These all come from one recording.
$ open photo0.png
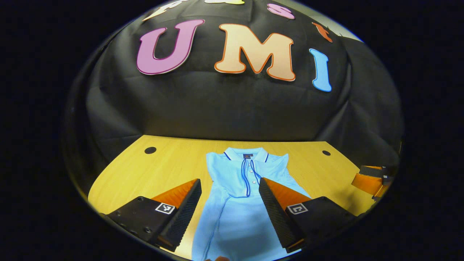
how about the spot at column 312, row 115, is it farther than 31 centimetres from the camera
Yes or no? Yes.
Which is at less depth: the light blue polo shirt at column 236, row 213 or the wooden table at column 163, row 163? The light blue polo shirt.
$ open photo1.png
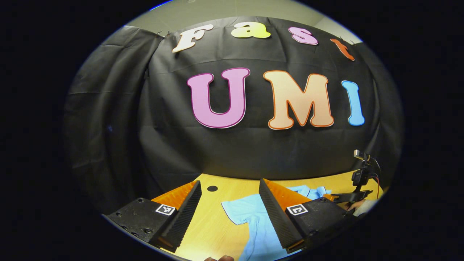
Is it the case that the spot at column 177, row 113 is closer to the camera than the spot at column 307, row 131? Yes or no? No.
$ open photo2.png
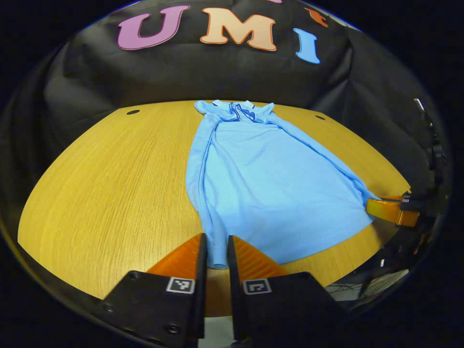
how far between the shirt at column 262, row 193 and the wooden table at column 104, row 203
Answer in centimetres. Around 21.9 centimetres.
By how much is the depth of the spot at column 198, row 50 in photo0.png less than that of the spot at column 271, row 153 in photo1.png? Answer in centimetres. 18.7 centimetres.
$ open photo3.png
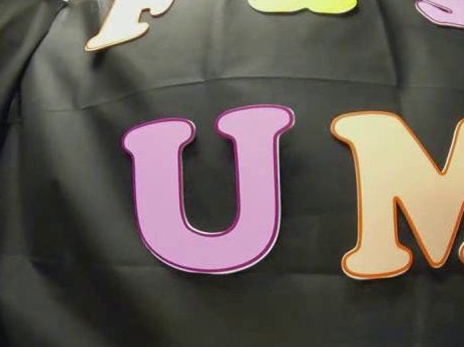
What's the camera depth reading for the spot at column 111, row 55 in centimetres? Around 69.0 centimetres.
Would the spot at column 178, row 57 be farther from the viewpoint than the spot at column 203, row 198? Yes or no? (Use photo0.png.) Yes.
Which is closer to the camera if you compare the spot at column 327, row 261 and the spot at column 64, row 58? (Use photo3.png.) The spot at column 327, row 261.
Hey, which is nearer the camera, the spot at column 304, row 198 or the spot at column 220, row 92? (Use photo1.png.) The spot at column 304, row 198.
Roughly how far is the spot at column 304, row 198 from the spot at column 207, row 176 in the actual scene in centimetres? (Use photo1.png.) Around 59.3 centimetres.
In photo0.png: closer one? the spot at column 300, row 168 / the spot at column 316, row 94 The spot at column 300, row 168.
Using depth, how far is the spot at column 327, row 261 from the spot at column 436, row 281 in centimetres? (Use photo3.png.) Around 18.0 centimetres.
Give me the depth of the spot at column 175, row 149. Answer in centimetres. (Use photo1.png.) Around 59.6 centimetres.
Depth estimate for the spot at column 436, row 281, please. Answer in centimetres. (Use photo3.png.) Around 38.7 centimetres.
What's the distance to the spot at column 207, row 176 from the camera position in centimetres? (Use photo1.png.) Around 59.4 centimetres.
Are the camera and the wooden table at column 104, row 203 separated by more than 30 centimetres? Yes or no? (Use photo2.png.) No.
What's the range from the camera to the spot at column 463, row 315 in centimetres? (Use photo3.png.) Around 36.2 centimetres.
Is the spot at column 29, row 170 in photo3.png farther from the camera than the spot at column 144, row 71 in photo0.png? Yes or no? Yes.
